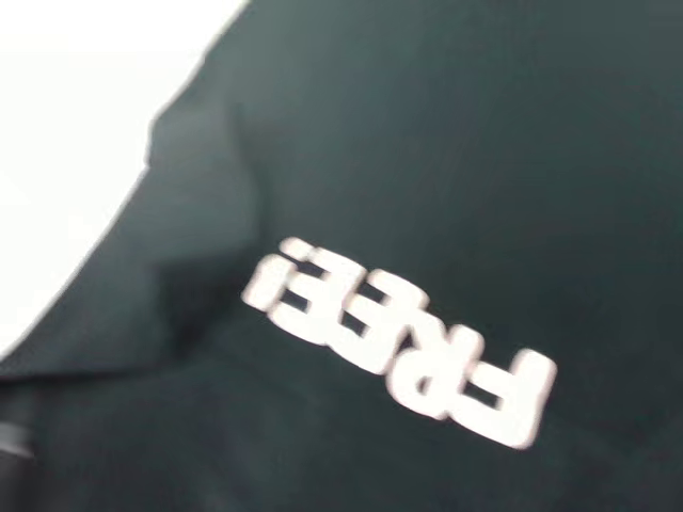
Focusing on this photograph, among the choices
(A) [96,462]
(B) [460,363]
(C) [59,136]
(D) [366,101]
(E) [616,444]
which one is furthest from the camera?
(C) [59,136]

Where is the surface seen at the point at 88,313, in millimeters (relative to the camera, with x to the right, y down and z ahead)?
(-176, 37, 443)

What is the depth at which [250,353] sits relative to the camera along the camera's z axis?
14.96 inches

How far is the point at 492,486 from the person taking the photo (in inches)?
11.63

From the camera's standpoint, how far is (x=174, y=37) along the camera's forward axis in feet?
1.827

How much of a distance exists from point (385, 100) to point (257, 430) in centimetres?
22.9

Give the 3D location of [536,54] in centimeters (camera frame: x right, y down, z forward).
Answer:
(11.8, -12.7, 40.8)

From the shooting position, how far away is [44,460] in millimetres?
394

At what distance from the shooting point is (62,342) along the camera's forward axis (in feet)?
1.432

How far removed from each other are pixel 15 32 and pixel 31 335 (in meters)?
0.426

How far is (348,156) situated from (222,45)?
17.8 cm

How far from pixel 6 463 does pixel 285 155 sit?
0.863ft

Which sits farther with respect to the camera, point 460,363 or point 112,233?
point 112,233

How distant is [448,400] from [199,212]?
0.223 m

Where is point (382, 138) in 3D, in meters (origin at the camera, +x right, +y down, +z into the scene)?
(0.023, -0.078, 0.421)

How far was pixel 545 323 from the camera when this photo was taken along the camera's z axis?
32.2 centimetres

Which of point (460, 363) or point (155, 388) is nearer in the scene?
point (460, 363)

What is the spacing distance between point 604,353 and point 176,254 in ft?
0.901

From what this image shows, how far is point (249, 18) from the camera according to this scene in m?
0.531

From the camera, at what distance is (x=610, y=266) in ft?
1.067

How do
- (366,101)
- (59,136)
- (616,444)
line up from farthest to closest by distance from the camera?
1. (59,136)
2. (366,101)
3. (616,444)

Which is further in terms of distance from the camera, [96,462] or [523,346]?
[96,462]

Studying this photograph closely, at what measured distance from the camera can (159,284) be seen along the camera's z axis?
431mm
